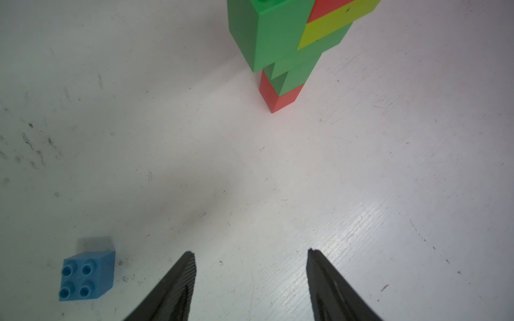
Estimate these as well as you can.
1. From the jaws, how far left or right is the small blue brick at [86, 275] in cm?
Left by 14.2 centimetres.
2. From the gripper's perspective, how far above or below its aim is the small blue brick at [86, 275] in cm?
Down by 6.4 centimetres.
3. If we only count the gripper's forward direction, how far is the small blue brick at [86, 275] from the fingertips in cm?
3.2 centimetres.
